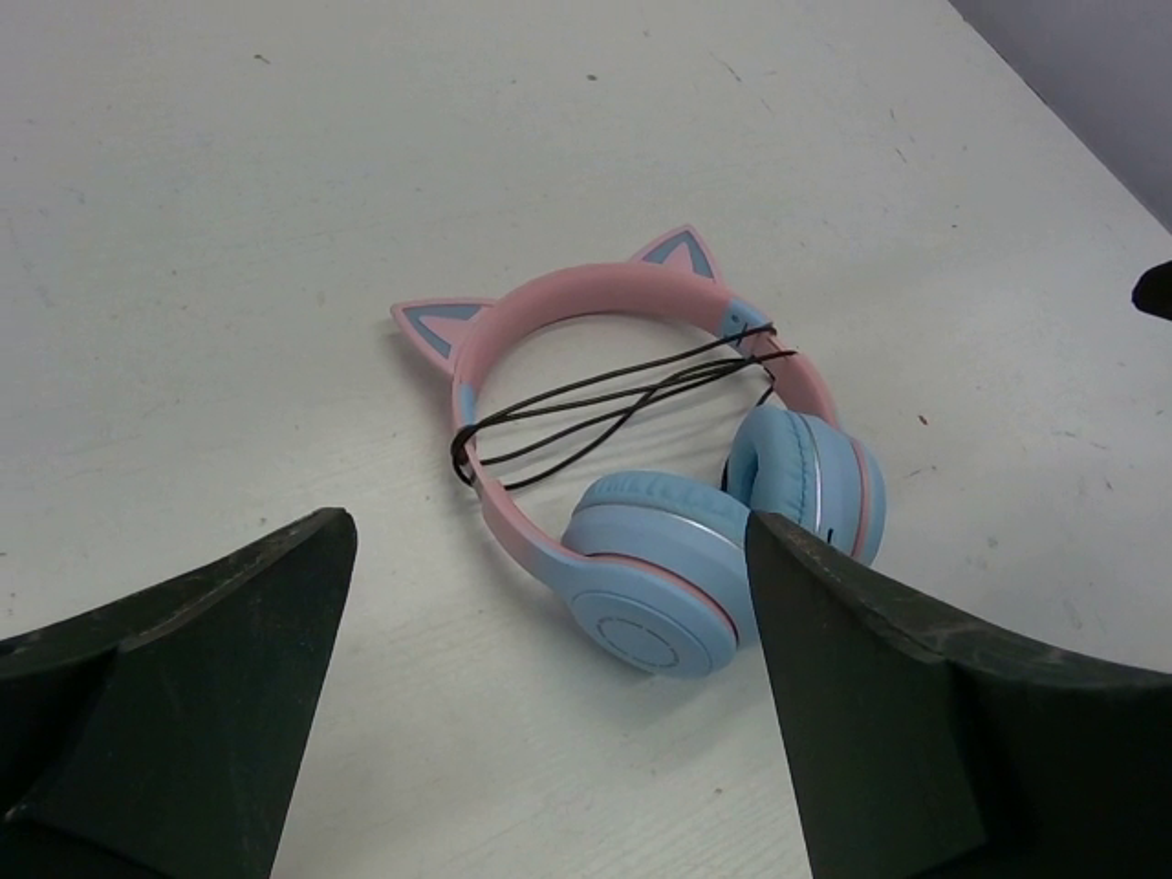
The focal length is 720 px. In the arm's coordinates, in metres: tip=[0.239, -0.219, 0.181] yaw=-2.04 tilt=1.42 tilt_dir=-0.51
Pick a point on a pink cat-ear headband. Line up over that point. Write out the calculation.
Pink cat-ear headband: at (586, 304)
Spot straight below the gripper: (461, 689)
Gap right in the image ≈ 0.046 m
Gap up in the image ≈ 0.192 m
Image right, in the arm's axes = (cos(yaw), sin(yaw)) = (cos(-2.04), sin(-2.04)) = (-0.452, -0.892)
Image up, in the arm's axes = (-sin(yaw), cos(yaw)) = (0.892, -0.452)
Move = gap right × image right + gap up × image up = 0.046 × (-0.452, -0.892) + 0.192 × (0.892, -0.452) = (0.150, -0.128) m
Target = tip + move = (0.239, -0.219) + (0.150, -0.128) = (0.389, -0.347) m
Length of the move = √(0.150² + (-0.128)²) = 0.197 m
Lined up to begin with (within 0.02 m)? 0.197 ≥ 0.02, so no
